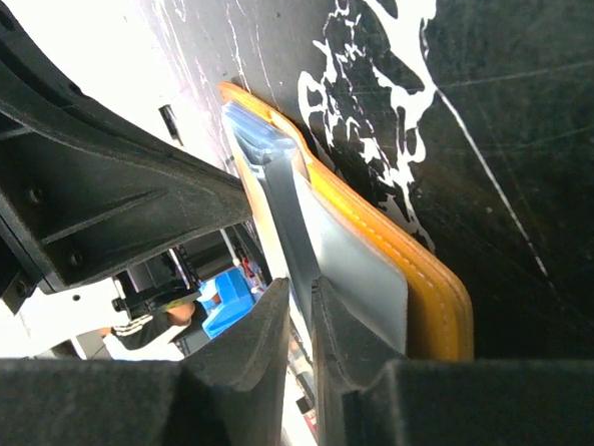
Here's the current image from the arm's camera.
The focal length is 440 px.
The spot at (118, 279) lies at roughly 44.2cm from the camera.
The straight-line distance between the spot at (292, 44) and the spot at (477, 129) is 6.2cm.
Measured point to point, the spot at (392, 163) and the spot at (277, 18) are 5.0cm apart.
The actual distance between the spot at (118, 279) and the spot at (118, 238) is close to 28.8cm.
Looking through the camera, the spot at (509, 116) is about 5.5cm away.
